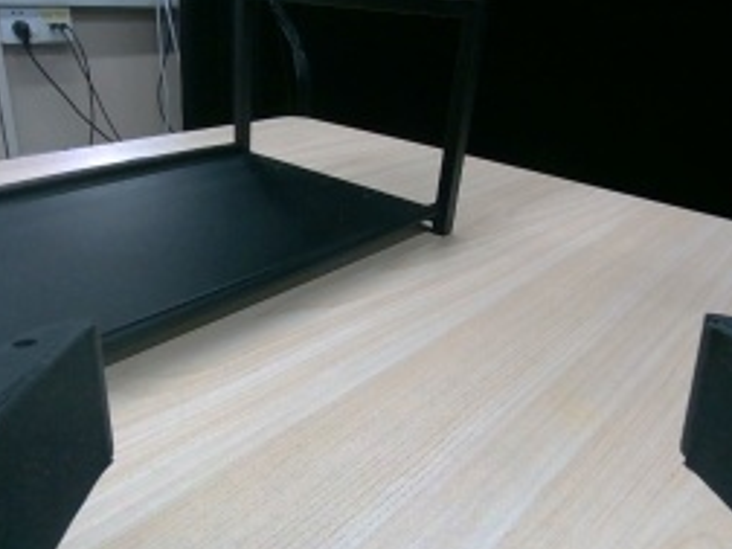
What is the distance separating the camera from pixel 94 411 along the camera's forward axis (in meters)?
0.089

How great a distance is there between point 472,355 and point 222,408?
0.104 m

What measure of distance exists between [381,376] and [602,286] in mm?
153

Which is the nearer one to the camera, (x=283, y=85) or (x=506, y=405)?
(x=506, y=405)

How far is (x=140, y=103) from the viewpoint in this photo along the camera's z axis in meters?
1.748

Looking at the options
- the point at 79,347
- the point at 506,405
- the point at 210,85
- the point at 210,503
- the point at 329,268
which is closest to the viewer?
the point at 79,347

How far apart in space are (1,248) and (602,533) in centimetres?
29.8

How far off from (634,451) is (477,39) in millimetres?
221

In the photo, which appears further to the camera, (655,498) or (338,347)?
(338,347)

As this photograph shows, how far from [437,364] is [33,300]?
0.174 metres

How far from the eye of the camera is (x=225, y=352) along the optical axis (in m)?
0.249

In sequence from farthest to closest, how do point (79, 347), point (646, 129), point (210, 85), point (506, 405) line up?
point (210, 85), point (646, 129), point (506, 405), point (79, 347)

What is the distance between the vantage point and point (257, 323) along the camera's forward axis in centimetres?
27.3

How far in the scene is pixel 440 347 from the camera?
0.265 m

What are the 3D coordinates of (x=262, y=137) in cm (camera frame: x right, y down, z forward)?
(-9.9, -13.0, 60.5)

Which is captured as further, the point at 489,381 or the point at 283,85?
the point at 283,85

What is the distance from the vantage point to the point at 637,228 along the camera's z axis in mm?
430

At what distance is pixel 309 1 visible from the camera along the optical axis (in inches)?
16.06

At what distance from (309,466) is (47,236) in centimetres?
21.8

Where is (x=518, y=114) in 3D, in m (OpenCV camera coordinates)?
(0.279, -0.293, 1.179)

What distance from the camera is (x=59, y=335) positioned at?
84 mm

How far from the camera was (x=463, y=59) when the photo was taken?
34.0 cm

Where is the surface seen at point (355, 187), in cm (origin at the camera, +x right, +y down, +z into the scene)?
(-0.7, -5.9, 43.1)
